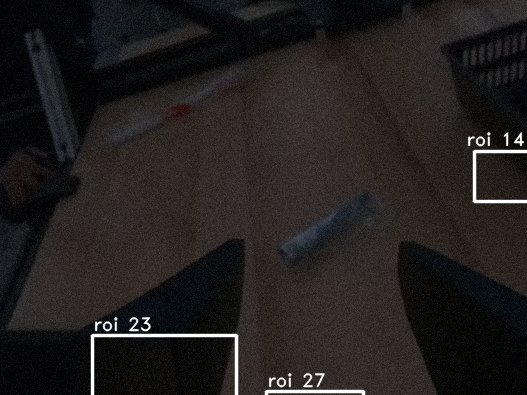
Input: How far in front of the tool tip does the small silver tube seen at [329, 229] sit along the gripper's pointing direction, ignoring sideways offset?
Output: 146 millimeters or so.
